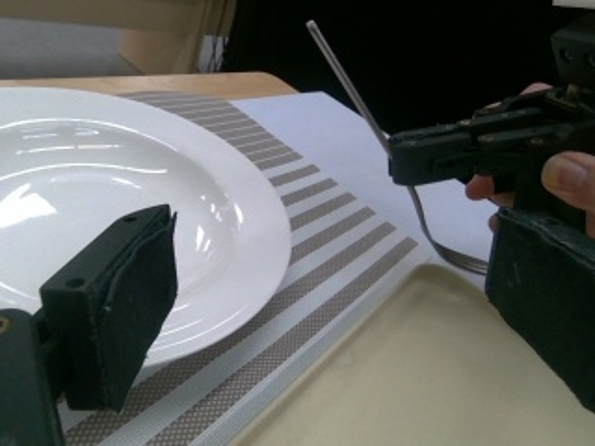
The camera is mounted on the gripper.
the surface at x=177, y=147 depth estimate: 27.9 centimeters
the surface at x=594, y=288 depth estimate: 7.1 centimeters
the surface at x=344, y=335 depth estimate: 22.2 centimeters
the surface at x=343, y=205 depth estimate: 35.7 centimeters
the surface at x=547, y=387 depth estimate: 26.3 centimeters
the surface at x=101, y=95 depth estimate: 27.6 centimeters
